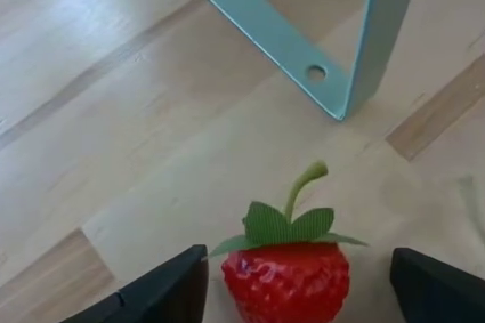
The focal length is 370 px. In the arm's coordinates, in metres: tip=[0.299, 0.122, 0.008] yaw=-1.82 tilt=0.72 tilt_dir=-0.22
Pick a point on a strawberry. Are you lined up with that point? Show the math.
Strawberry: pixel (287, 288)
Spot straight below the gripper: (302, 261)
Offset right in the picture ≈ -0.006 m
Offset up in the picture ≈ -0.011 m
Picture right, in the arm's axes = (cos(yaw), sin(yaw)) = (cos(-1.82), sin(-1.82)) = (-0.247, -0.969)
Picture up, in the arm's axes = (-sin(yaw), cos(yaw)) = (0.969, -0.247)
Move = offset right · picture right + offset up · picture up = -0.006 · (-0.247, -0.969) + (-0.011) · (0.969, -0.247) = (-0.009, 0.009) m
New position = tip + move = (0.299, 0.122) + (-0.009, 0.009) = (0.290, 0.131) m
Distance to move = √((-0.009)² + 0.009²) = 0.013 m
Lined up (within 0.02 m)? 0.013 < 0.02, so yes
